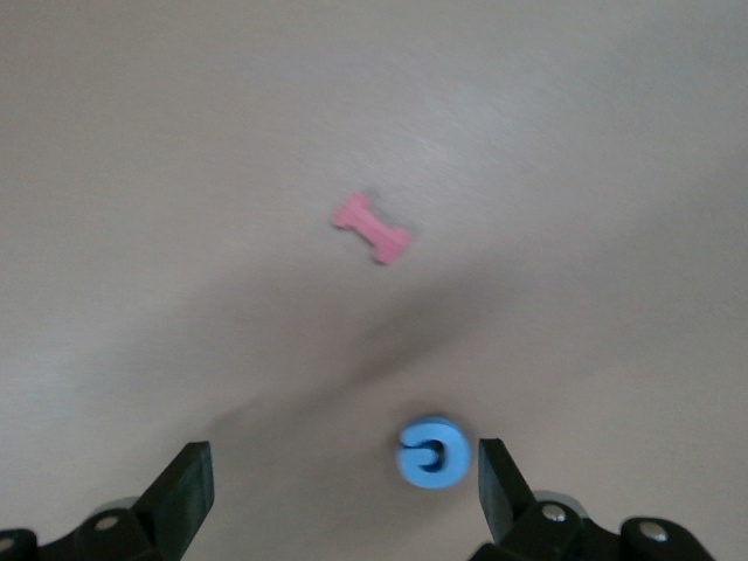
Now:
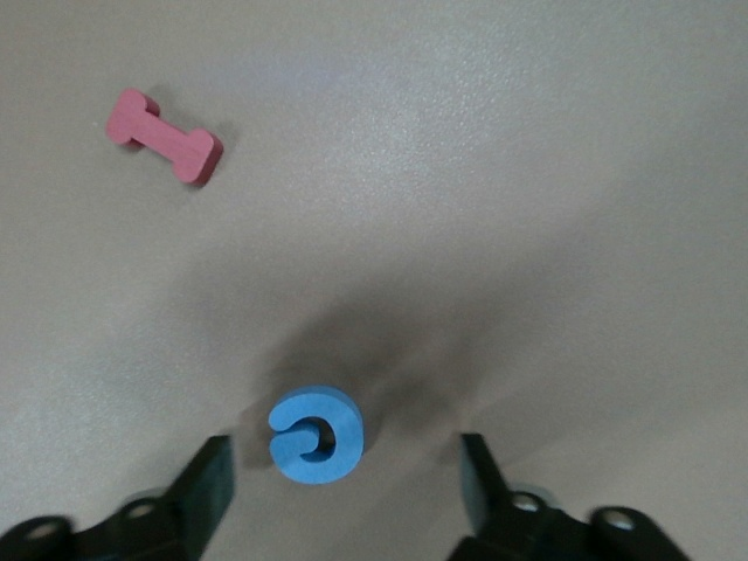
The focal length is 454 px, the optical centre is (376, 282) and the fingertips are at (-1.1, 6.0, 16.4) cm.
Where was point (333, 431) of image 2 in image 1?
[445, 453]
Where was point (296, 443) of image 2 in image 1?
[417, 456]
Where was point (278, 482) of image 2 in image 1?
[392, 481]
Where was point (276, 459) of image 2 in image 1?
[400, 466]
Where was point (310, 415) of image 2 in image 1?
[432, 438]
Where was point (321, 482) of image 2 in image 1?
[430, 487]
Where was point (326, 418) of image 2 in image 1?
[443, 443]
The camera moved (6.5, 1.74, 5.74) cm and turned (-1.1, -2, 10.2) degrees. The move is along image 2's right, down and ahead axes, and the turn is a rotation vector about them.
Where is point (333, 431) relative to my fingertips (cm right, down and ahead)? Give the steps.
Same point in image 1: (445, 453)
Lens distortion: small
Corrected for the turn = (445, 453) rotated by (1.1, 2, -10.2) degrees = (489, 428)
Disparity in x = 489 - 333 = 156 px
Pixels from centre = 489 - 376 = 113 px
Depth = (focal length × move right - pixels from centre × move ahead) / disparity = (454 × 6.5 - 113 × 5.74) / 156 = (2951 - 648.62) / 156 = 2302.38 / 156 = 14.8 cm
Right of the camera = (x - centre x) × depth / focal length = (333 - 376) × 14.8 / 454 = -1.4 cm
Down from the camera = (y - centre y) × depth / focal length = (431 - 282) × 14.8 / 454 = 4.9 cm
Offset = (right, down, depth) - fingertips = (-1.4, 4.9, 14.8) - (-1.1, 6.0, 16.4) = (-0.3, -1.1, -1.6) cm
Between the fingers? maybe
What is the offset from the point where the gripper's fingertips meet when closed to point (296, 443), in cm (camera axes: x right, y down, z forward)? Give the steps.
Same point in image 1: (417, 456)
Lens distortion: small
Corrected for the turn = (417, 456) rotated by (1.1, 2, -10.2) degrees = (462, 436)
Disparity in x = 462 - 296 = 166 px
Pixels from centre = 462 - 376 = 86 px
Depth = (focal length × move right - pixels from centre × move ahead) / disparity = (454 × 6.5 - 86 × 5.74) / 166 = (2951 - 493.64) / 166 = 2457.36 / 166 = 14.8 cm
Right of the camera = (x - centre x) × depth / focal length = (296 - 376) × 14.8 / 454 = -2.6 cm
Down from the camera = (y - centre y) × depth / focal length = (443 - 282) × 14.8 / 454 = 5.2 cm
Offset = (right, down, depth) - fingertips = (-2.6, 5.2, 14.8) - (-1.1, 6.0, 16.4) = (-1.5, -0.8, -1.6) cm
Between the fingers? yes
